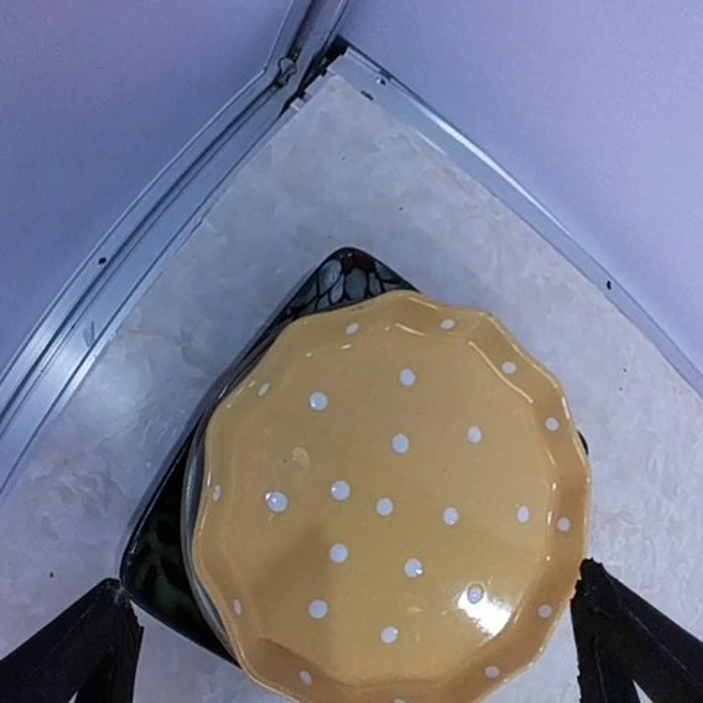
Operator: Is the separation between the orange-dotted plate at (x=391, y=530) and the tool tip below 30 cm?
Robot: Yes.
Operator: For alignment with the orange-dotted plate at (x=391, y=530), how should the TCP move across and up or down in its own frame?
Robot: 1.9 cm right / 7.7 cm down.
